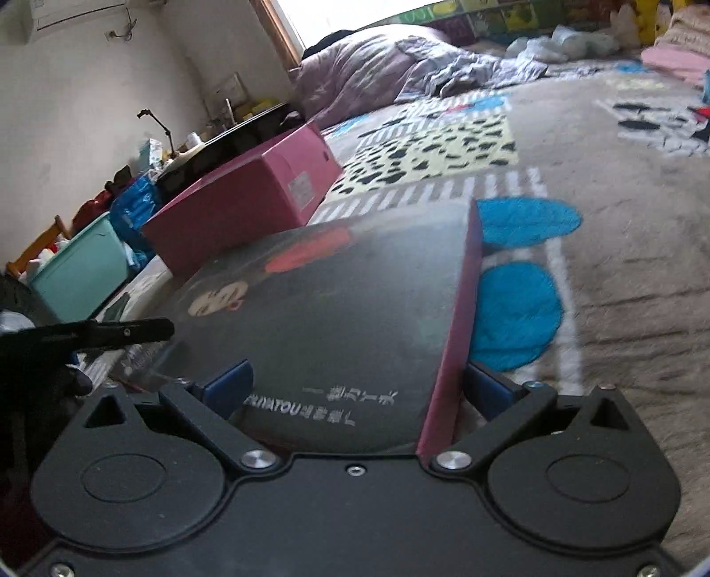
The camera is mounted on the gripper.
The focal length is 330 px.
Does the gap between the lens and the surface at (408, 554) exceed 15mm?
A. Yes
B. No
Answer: A
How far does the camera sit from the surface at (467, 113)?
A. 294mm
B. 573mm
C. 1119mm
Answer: B
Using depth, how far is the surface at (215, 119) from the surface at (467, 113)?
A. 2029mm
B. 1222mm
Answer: A
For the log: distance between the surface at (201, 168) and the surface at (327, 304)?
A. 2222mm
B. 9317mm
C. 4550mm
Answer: A
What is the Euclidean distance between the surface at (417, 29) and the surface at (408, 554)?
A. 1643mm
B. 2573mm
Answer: A
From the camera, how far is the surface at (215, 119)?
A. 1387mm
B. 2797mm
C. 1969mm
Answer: C
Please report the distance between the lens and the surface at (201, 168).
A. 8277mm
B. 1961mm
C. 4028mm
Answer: B
